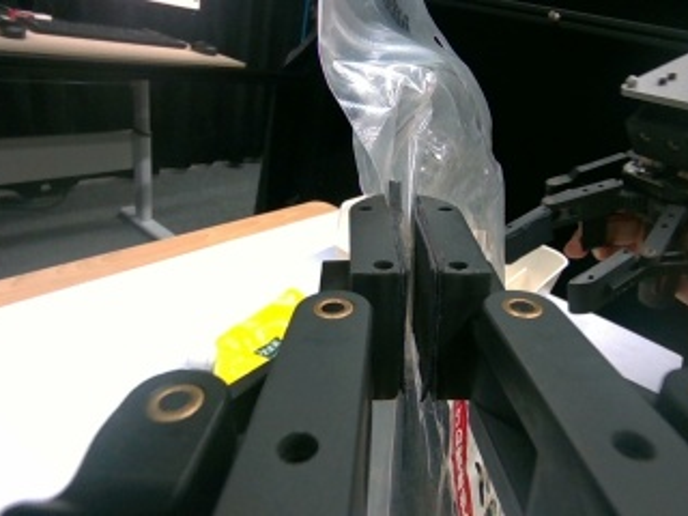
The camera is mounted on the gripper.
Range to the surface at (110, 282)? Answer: Approximately 0.479 m
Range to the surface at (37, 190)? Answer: Approximately 1.999 m
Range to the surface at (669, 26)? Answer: Approximately 0.795 m
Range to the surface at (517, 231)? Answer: Approximately 0.281 m
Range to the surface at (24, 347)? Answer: Approximately 0.382 m
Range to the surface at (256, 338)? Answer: Approximately 0.425 m
